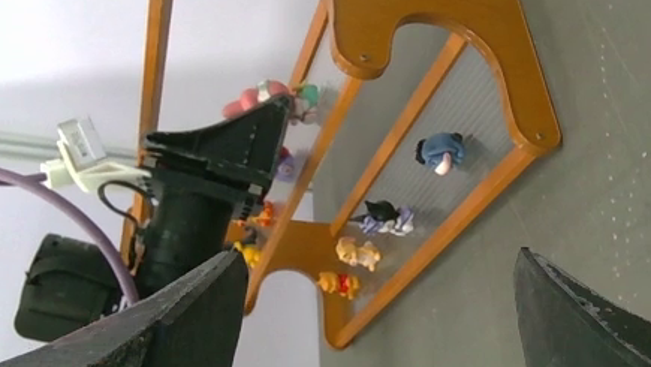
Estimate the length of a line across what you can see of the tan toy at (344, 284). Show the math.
Actual size ≈ 5.2 cm
Opposite edges: (320, 278), (359, 289)
Size in the image = √((359 − 320)² + (289 − 278)²) = 41 px
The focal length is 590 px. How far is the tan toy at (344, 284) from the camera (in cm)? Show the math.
Distance from the camera = focal length × actual size / size in the image = 590 × 5.2 / 41 = 74.8 cm
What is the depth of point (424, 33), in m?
0.679
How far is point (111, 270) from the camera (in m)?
0.408
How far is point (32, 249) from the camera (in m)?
0.900
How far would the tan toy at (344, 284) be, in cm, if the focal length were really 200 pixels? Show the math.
Distance from the camera = focal length × actual size / size in the image = 200 × 5.2 / 41 = 25.4 cm
